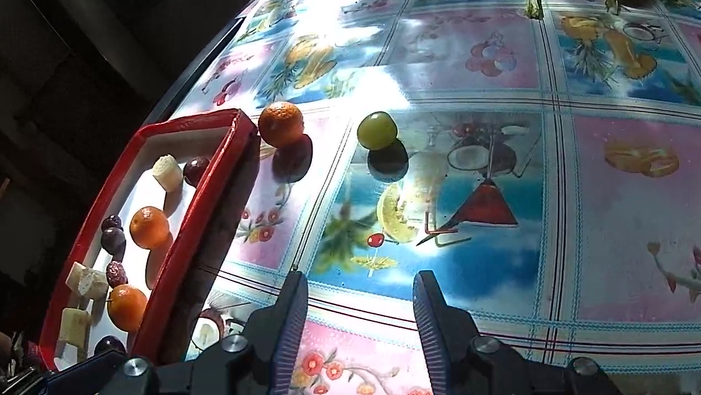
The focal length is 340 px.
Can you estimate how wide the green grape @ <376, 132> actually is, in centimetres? about 2.5 centimetres
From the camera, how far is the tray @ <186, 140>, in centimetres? about 32.5 centimetres
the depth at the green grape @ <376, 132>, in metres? about 0.209 metres
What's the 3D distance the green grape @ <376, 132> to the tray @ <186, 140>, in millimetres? about 227 millimetres
